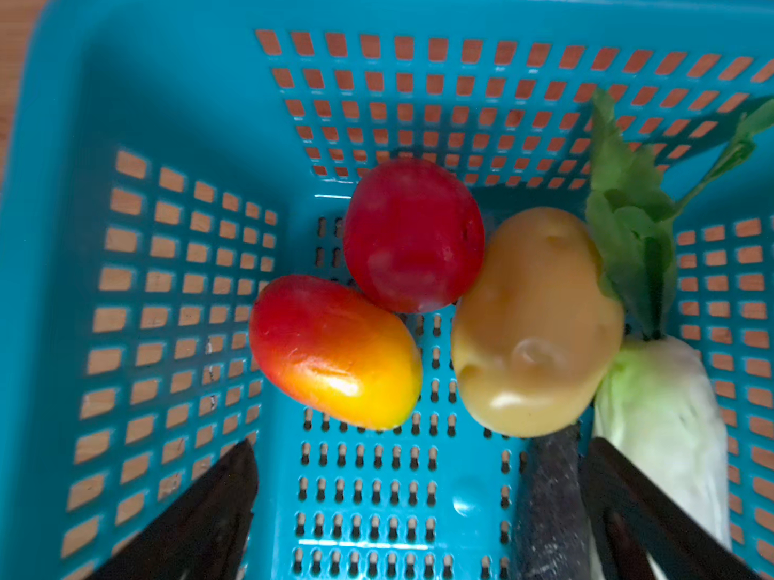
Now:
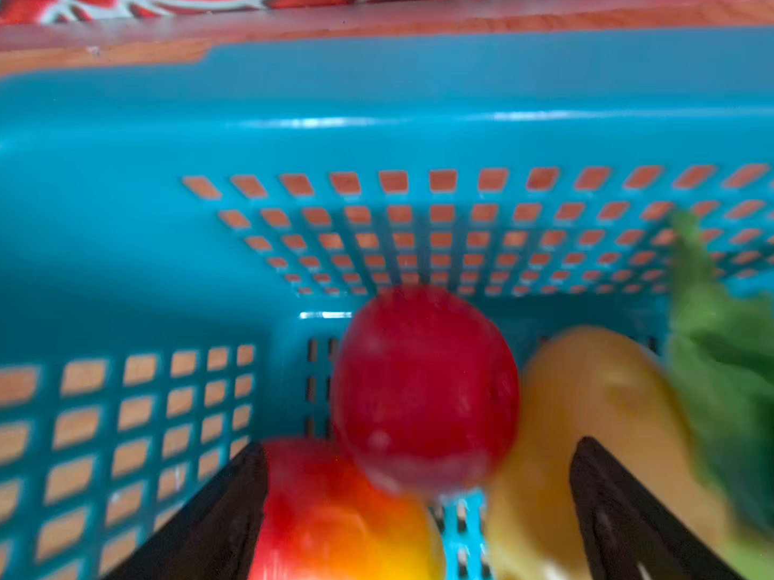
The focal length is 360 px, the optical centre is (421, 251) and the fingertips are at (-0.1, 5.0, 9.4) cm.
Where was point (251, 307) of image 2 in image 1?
[280, 176]
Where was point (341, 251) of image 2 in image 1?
[356, 122]
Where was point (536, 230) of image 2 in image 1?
[501, 109]
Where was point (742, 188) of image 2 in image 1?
[639, 73]
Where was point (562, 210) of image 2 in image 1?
[520, 89]
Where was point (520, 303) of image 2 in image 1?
[490, 192]
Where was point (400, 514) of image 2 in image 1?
[391, 324]
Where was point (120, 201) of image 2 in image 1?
[212, 45]
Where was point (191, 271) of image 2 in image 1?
[243, 125]
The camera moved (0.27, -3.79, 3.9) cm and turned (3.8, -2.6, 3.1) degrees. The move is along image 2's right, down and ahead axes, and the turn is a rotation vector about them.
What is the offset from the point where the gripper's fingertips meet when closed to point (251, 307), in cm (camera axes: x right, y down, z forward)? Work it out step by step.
In image 1: (280, 176)
Lens distortion: small, but non-square pixels can throw off triangulation
Depth by eye ≈ 13.7 cm
Right of the camera = (x − centre x) × depth / focal length = (251 − 421) × 13.7 / 360 = -6.5 cm
Down from the camera = (y − centre y) × depth / focal length = (307 − 251) × 13.7 / 360 = 2.1 cm
From the fingertips = (right, down, depth) − fingertips = (-6.5, 2.1, 13.7) − (-0.1, 5.0, 9.4) = (-6.4, -2.9, 4.3) cm
Between the fingers? no
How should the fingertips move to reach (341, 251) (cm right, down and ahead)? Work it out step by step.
In image 1: (356, 122)
Lens distortion: small, but non-square pixels can throw off triangulation
Depth by eye ≈ 11.0 cm
Right of the camera = (x − centre x) × depth / focal length = (341 − 421) × 11.0 / 360 = -2.4 cm
Down from the camera = (y − centre y) × depth / focal length = (251 − 251) × 11.0 / 360 = 0.0 cm
From the fingertips = (right, down, depth) − fingertips = (-2.4, 0.0, 11.0) − (-0.1, 5.0, 9.4) = (-2.3, -5.0, 1.6) cm
Between the fingers? no
